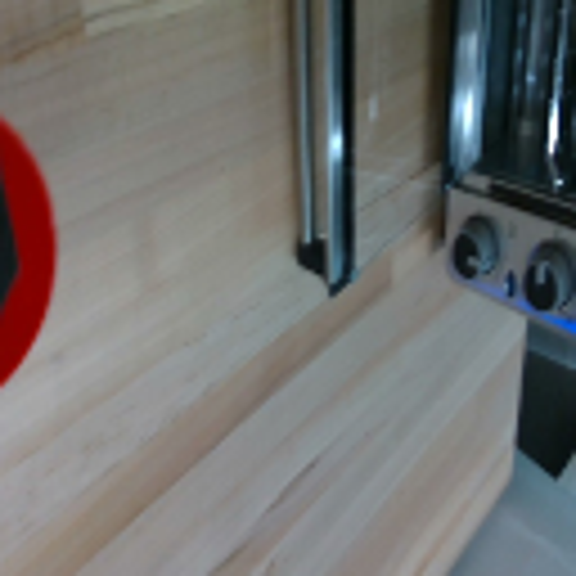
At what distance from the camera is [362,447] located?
21.16 inches

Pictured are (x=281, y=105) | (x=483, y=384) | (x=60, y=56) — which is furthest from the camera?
(x=483, y=384)

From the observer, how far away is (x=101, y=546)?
1.157 ft

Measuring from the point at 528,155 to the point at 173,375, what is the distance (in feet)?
1.193

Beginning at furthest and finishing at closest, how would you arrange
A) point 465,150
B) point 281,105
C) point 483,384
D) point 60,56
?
point 483,384 → point 465,150 → point 281,105 → point 60,56

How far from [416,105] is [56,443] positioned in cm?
34.7

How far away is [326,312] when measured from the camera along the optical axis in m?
0.459

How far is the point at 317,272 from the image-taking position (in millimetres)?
402

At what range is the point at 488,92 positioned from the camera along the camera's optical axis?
0.526 m

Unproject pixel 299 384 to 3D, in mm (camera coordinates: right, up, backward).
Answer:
(9, -60, -454)

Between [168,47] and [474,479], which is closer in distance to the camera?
[168,47]

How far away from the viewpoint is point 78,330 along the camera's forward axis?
31.4 cm

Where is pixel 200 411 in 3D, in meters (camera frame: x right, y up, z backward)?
(-0.062, -0.065, -0.386)

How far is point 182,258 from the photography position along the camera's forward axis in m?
0.351

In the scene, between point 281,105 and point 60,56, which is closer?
point 60,56

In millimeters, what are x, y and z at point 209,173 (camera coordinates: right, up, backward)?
(-50, 54, -352)

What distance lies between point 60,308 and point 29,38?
104mm

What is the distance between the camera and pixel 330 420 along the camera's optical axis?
0.494 meters

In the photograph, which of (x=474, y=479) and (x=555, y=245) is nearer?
(x=555, y=245)

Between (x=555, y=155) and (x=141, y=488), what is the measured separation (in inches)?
15.61

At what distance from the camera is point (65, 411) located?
318 mm

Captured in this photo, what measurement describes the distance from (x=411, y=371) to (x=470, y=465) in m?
0.210

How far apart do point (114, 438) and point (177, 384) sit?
47mm
